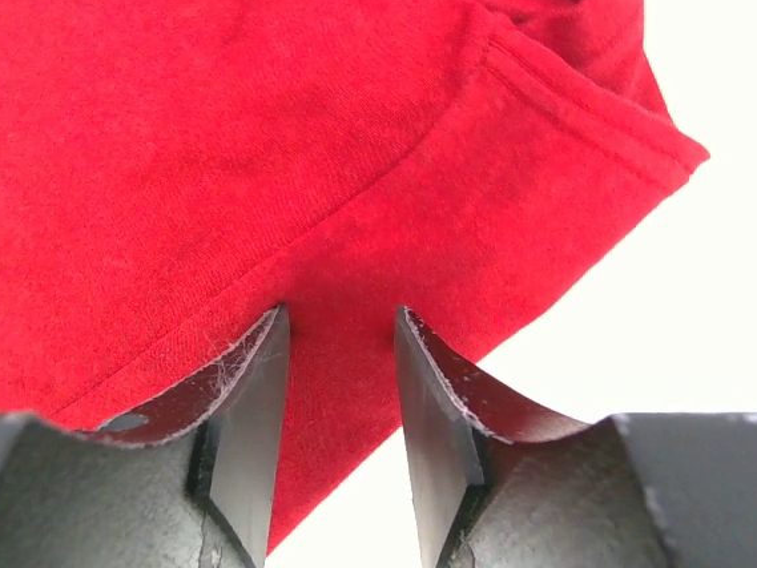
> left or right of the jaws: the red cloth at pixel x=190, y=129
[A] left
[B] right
[A]
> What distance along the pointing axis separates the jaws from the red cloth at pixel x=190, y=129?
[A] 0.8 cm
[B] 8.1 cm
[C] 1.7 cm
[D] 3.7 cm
[D]
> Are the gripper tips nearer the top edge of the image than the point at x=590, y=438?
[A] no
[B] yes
[B]
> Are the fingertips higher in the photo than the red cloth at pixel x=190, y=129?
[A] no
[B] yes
[A]
